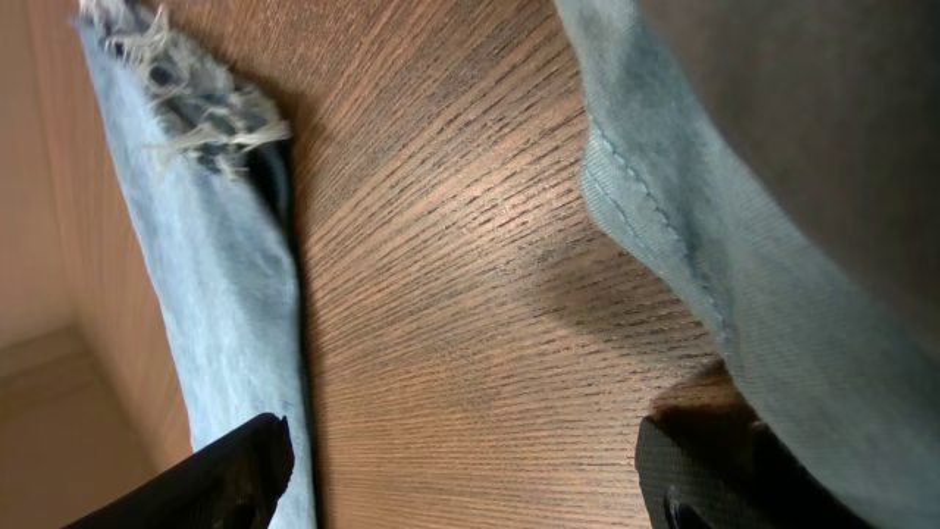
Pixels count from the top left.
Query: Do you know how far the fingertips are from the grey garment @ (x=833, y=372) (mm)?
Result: The grey garment @ (x=833, y=372) is located 62mm from the end effector's fingertips.
